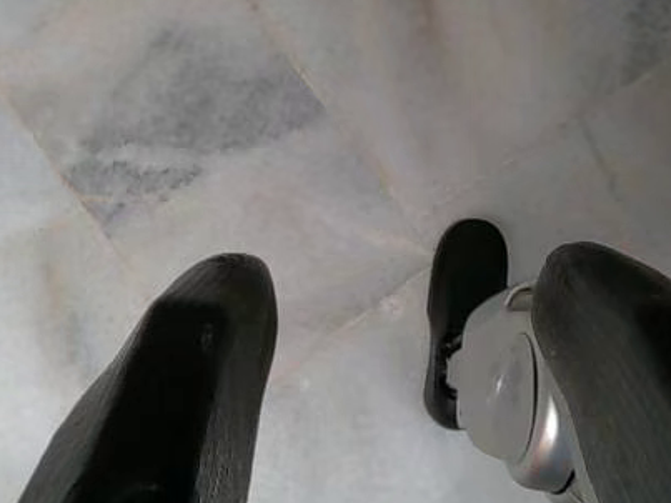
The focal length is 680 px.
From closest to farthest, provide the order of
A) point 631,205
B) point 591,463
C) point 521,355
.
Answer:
point 591,463 < point 521,355 < point 631,205

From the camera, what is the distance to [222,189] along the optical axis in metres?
0.667

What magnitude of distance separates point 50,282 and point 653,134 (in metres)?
0.609

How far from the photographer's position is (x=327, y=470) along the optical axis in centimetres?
66.0

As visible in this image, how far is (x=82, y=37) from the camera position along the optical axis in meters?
0.675

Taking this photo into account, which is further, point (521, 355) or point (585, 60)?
point (585, 60)

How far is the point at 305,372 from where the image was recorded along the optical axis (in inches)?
26.03

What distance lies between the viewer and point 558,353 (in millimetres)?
96

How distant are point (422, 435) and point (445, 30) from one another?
39.5cm

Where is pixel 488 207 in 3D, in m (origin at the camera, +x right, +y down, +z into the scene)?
(0.149, -0.042, 0.652)

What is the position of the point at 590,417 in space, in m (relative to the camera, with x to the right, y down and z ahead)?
(0.032, 0.021, 0.085)

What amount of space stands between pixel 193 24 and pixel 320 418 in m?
0.407

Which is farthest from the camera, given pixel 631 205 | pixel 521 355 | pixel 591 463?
pixel 631 205

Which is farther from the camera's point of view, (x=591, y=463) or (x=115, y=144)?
(x=115, y=144)

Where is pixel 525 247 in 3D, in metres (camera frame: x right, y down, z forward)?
(0.184, -0.004, 0.650)

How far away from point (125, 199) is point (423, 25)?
0.339 m

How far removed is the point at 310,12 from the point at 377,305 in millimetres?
296

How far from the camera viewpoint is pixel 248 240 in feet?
2.181

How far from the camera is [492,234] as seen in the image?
638 millimetres

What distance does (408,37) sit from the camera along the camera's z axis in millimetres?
656

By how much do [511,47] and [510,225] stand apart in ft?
0.574

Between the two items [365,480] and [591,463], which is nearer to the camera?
[591,463]

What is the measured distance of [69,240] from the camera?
67.7 cm
